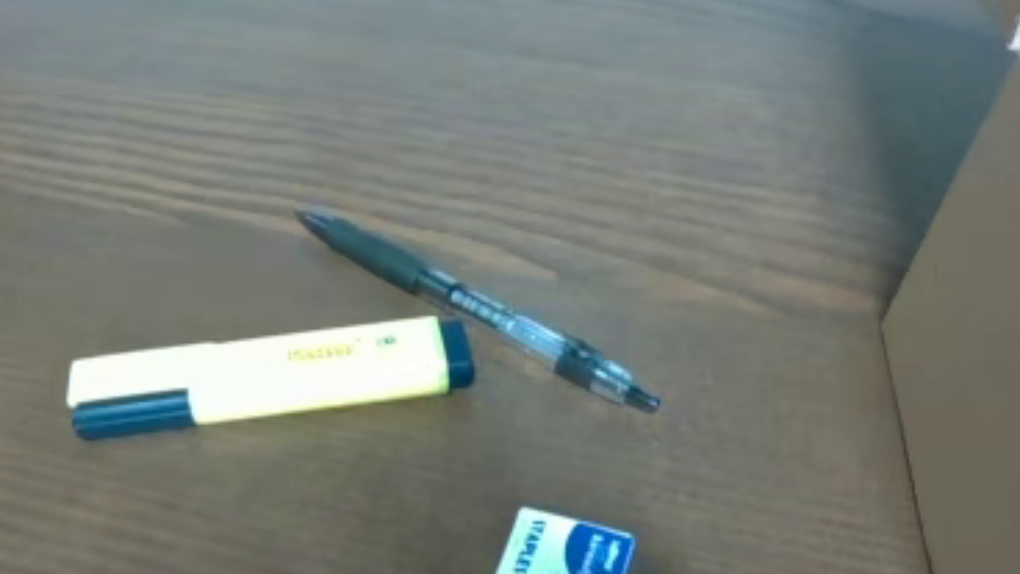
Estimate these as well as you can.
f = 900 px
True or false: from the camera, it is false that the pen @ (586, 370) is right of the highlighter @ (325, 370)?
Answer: false
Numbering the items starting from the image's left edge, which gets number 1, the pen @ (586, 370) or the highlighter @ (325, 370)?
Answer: the highlighter
